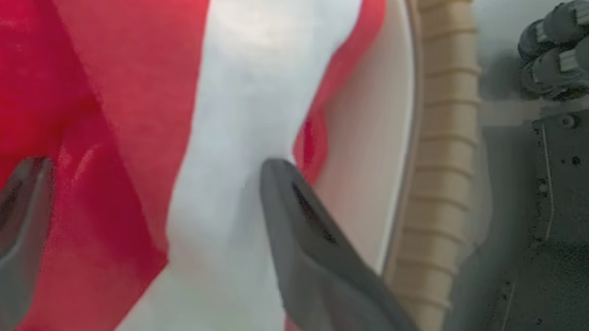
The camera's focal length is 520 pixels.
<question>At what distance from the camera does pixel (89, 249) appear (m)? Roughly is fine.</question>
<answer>0.11 m</answer>
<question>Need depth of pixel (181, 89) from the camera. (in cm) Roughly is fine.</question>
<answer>10 cm</answer>
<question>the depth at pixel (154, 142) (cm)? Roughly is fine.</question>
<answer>10 cm</answer>
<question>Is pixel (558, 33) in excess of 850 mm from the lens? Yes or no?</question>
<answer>No</answer>
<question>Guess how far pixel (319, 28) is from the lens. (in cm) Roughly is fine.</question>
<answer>12 cm</answer>
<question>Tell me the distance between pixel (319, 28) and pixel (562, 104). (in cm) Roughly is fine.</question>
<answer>36 cm</answer>
